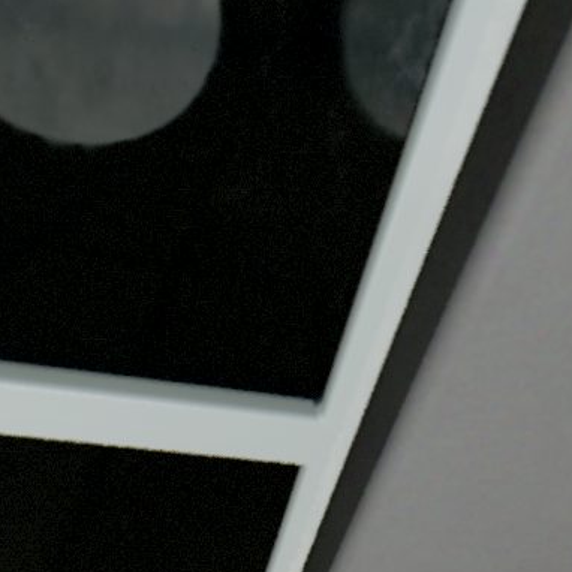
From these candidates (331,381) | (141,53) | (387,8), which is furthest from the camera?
(331,381)

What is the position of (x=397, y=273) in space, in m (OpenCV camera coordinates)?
(0.09, -0.01, 0.38)

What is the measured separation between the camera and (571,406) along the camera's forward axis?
1.16 feet

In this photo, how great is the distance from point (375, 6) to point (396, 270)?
0.19m

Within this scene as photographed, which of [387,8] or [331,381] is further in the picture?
[331,381]

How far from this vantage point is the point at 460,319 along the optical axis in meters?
0.31

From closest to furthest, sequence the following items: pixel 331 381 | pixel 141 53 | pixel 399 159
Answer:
pixel 141 53
pixel 399 159
pixel 331 381

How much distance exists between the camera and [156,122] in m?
0.34

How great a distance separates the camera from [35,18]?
309mm

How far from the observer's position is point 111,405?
463 millimetres

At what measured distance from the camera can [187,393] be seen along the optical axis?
0.48 m

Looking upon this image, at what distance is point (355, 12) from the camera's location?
0.99 feet

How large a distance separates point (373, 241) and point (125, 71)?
22cm

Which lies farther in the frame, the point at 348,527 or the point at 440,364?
the point at 348,527

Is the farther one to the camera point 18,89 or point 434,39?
point 18,89

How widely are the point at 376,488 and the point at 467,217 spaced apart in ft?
0.81

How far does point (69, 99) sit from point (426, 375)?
0.32 meters

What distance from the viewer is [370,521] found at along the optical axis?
1.43ft

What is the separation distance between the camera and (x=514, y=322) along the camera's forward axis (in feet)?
1.02

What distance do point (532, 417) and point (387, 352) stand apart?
5.0 inches

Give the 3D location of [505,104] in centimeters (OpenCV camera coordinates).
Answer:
(14, -11, 28)

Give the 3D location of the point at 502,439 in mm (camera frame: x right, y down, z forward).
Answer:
(172, 121, 374)

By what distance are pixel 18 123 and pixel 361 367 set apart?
1.09 feet
